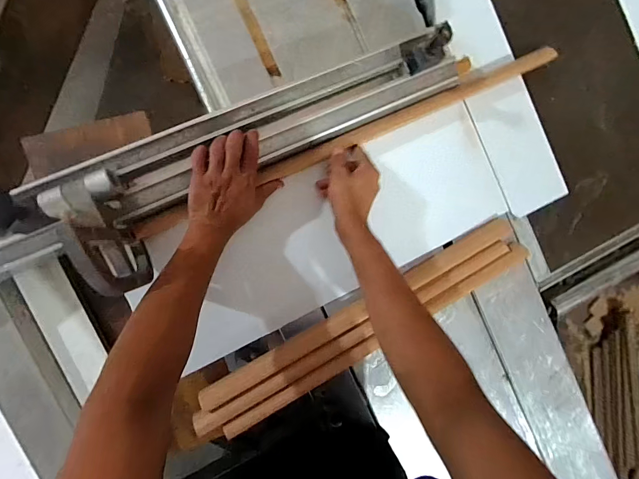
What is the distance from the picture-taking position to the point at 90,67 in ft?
3.98

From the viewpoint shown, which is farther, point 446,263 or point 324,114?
point 446,263

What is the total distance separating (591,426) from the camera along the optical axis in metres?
0.62

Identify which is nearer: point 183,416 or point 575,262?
point 183,416

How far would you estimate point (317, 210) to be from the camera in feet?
1.80

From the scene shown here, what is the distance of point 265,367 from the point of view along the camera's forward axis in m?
0.52

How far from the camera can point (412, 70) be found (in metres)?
0.49

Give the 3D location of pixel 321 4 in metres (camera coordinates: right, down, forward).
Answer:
(0.002, -0.373, 0.556)

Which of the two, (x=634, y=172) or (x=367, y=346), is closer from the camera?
(x=367, y=346)

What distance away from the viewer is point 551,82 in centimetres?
65.2

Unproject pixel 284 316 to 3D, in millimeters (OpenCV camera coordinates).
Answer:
(-54, 119, 542)

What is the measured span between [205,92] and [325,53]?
199mm

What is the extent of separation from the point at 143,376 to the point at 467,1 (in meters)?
0.71

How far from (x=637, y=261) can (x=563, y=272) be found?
8.60 inches

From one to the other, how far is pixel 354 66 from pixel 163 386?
46.0cm

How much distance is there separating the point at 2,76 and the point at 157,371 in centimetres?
99.6

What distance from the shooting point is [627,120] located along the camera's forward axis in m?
0.63

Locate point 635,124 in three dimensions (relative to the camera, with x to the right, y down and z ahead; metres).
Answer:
(0.570, -0.208, 0.631)

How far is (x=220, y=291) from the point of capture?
1.696ft

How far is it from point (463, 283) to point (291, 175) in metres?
0.33

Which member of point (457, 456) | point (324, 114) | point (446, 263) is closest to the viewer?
point (457, 456)

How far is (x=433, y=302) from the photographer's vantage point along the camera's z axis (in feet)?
1.84

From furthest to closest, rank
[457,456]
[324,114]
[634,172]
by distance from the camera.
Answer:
[634,172]
[324,114]
[457,456]
